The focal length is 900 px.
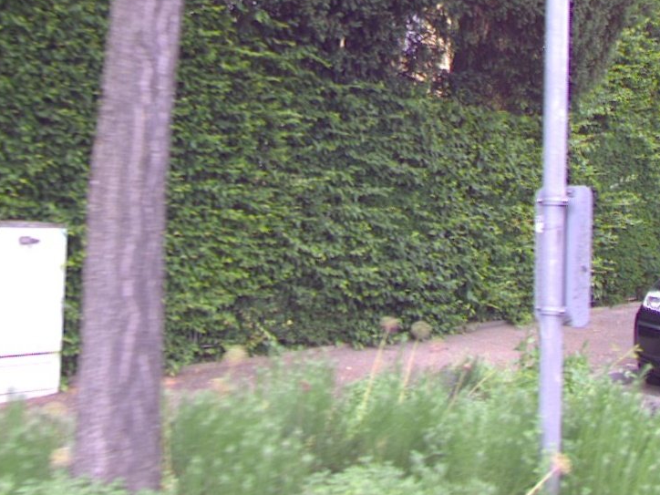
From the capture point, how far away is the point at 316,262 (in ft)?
26.1

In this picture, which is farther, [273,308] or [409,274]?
[409,274]

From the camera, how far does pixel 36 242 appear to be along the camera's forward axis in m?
5.81

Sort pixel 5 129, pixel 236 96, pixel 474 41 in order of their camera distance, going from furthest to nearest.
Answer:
1. pixel 474 41
2. pixel 236 96
3. pixel 5 129

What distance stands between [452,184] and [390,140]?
106cm

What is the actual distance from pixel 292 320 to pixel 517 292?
129 inches

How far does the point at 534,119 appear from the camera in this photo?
401 inches

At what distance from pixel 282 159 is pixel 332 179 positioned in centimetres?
64

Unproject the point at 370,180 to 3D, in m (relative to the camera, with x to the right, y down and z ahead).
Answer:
(0.35, -0.59, 8.34)

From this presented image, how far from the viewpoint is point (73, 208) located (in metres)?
6.14

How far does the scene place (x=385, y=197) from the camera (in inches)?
335

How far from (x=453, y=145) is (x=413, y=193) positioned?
0.74 meters

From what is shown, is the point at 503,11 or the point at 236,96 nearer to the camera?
the point at 236,96

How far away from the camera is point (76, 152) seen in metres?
6.03

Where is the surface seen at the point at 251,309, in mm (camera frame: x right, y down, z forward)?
(-656, 490, 7455)

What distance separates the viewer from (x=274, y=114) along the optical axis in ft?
24.0

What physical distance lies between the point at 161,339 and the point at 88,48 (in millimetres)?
2201

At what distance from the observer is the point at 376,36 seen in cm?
791

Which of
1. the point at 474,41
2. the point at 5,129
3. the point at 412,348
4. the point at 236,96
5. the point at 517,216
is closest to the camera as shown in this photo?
the point at 5,129

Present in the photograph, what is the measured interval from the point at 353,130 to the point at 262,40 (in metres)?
1.33

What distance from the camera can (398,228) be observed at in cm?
866

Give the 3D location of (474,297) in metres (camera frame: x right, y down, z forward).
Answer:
(1.48, 0.49, 9.74)

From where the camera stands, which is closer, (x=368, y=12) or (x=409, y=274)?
(x=368, y=12)
